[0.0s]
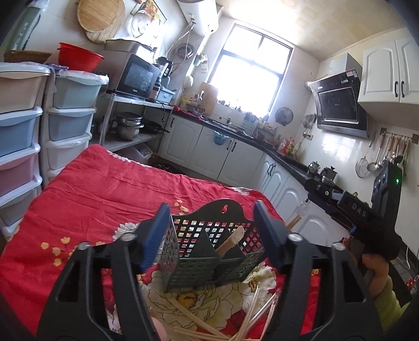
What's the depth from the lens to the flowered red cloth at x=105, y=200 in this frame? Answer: 33.5 centimetres
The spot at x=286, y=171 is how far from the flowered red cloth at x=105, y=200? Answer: 127.6 centimetres
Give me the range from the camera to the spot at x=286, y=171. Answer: 123.7 centimetres
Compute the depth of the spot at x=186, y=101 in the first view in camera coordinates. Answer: 226.3 centimetres
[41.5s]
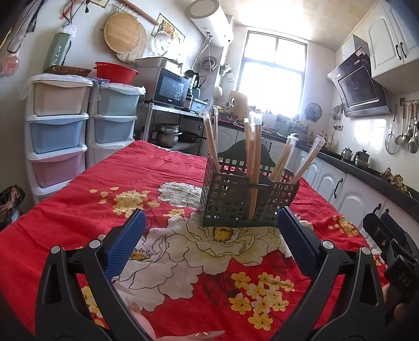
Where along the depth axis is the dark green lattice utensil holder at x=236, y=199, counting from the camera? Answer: 27.0 centimetres
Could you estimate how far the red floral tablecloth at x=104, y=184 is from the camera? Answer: 30.7 centimetres
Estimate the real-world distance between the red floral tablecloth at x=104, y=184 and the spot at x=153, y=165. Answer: 19.4 centimetres
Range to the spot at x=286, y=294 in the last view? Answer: 14.8 centimetres
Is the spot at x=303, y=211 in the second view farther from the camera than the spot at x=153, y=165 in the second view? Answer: No
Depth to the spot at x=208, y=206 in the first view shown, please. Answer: 25.1 centimetres
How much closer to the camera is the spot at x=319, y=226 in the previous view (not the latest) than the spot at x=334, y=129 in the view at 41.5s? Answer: 115.3 centimetres
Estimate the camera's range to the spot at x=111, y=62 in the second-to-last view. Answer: 71.4 centimetres
